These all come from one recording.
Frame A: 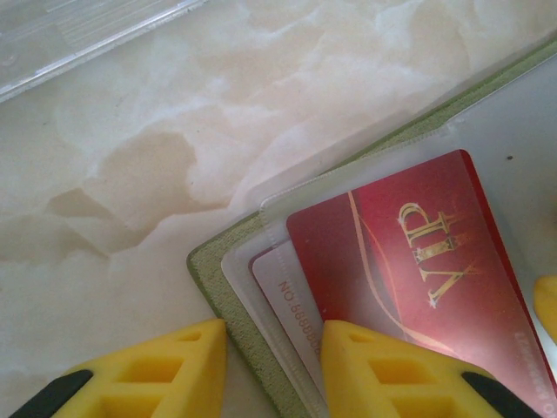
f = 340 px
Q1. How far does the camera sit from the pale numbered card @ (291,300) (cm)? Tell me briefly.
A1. I'd estimate 9.9 cm.

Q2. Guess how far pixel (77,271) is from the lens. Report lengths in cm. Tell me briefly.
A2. It's roughly 8.9 cm from the lens.

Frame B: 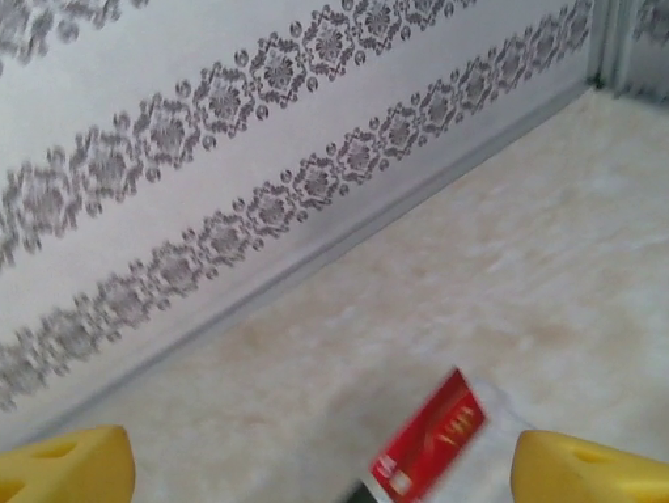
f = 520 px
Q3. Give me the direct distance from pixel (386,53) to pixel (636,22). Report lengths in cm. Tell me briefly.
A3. Estimated: 37.2 cm.

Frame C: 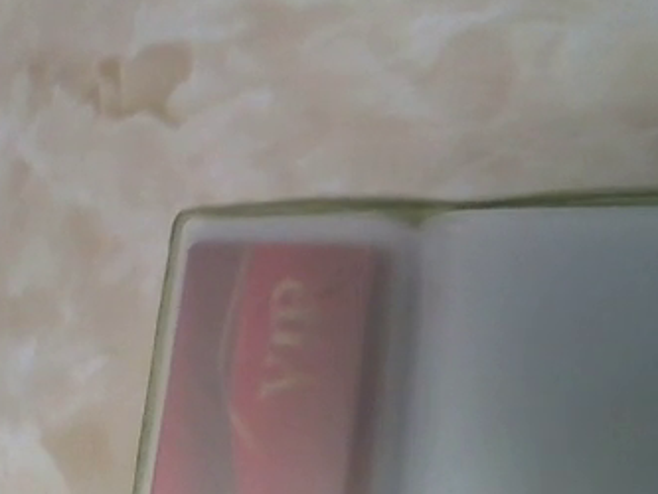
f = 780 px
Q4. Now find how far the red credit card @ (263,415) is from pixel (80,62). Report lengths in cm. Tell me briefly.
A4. Best guess: 14.6 cm.

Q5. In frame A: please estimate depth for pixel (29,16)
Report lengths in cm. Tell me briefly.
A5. Around 9.0 cm.

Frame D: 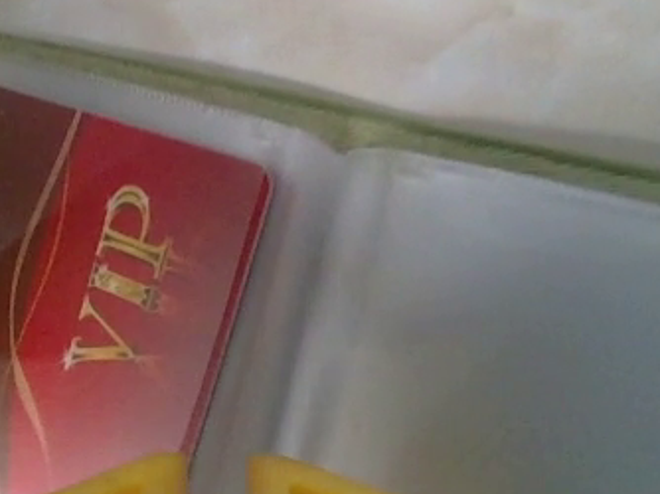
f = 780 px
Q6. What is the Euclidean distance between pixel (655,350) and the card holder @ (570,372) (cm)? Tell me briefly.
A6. That's roughly 1.0 cm.

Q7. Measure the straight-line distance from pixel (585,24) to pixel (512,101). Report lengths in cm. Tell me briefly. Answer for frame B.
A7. About 14.2 cm.

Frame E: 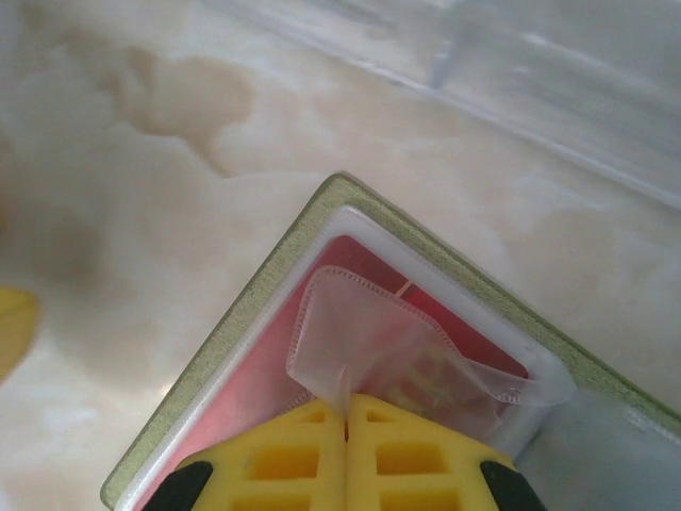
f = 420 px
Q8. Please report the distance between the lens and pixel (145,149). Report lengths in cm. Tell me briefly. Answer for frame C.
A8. I'd say 23.7 cm.

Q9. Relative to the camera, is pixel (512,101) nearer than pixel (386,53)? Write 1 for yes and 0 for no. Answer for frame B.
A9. 0

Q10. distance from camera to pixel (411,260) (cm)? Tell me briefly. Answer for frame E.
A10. Somewhere near 10.3 cm.

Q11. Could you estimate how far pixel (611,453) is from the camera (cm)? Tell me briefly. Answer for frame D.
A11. Roughly 10.5 cm from the viewpoint.

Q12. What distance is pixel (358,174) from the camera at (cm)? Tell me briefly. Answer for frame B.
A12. Depth: 60.3 cm.

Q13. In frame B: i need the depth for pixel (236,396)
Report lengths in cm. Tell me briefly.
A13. 48.6 cm, roughly.

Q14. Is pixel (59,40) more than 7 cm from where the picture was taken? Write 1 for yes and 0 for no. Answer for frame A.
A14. 1

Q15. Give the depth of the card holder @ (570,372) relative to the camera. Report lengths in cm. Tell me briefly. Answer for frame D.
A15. Around 10.7 cm.

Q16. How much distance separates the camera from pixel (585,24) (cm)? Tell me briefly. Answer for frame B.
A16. 69.3 cm, roughly.

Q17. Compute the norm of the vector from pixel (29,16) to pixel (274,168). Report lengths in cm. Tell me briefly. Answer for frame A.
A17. About 7.6 cm apart.

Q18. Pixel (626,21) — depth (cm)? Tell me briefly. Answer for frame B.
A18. 68.3 cm from the camera.

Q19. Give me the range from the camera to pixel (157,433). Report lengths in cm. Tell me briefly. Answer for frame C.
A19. Estimated at 20.0 cm.

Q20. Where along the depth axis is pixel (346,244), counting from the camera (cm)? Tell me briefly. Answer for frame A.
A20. Approximately 9.5 cm.

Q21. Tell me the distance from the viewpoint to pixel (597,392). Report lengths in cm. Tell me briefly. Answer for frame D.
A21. 10.6 cm, roughly.

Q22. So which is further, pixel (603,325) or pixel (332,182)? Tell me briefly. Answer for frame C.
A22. That would be pixel (332,182).

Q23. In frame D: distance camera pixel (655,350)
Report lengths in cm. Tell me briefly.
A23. Its depth is about 10.5 cm.

